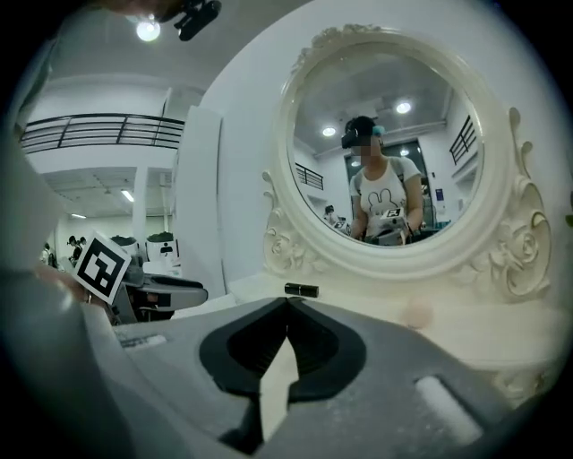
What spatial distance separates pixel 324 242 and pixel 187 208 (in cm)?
75.8

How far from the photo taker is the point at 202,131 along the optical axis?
70.2 cm

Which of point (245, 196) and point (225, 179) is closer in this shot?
point (245, 196)

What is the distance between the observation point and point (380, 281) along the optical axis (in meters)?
0.206

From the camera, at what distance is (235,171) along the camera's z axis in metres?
0.634

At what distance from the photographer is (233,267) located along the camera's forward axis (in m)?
0.701

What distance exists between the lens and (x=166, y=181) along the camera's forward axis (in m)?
2.459

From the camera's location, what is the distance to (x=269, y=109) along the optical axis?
435 millimetres

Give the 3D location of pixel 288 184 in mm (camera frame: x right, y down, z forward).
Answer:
(2, -116, 335)

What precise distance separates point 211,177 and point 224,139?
0.266 m

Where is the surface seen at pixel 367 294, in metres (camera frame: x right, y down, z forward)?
(0.154, 0.126, 0.226)

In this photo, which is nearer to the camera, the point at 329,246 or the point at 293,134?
the point at 329,246

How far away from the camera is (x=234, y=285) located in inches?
13.52

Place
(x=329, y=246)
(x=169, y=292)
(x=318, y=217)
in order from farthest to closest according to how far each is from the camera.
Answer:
(x=318, y=217) → (x=329, y=246) → (x=169, y=292)

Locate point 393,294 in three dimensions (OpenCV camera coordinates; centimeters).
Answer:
(18.6, 11.5, 18.9)

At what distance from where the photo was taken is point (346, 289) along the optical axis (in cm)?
25.6

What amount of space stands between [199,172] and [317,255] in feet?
2.742

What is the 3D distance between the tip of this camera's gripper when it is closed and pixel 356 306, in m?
0.186

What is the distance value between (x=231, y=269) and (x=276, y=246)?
49.3 centimetres

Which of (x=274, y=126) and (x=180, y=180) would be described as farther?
(x=180, y=180)

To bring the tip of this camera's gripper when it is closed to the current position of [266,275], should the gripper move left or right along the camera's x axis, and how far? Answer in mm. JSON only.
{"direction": "left", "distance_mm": 62}

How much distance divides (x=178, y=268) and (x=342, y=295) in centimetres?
107.4

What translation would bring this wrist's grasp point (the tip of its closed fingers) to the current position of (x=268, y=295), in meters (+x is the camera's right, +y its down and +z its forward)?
(-0.037, 0.094, 0.176)

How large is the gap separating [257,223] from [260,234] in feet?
0.150

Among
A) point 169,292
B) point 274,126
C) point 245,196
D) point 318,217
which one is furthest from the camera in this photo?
point 245,196

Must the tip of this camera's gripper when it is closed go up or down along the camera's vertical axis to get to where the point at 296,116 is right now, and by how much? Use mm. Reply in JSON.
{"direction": "up", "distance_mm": 424}

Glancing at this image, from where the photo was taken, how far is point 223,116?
794 millimetres
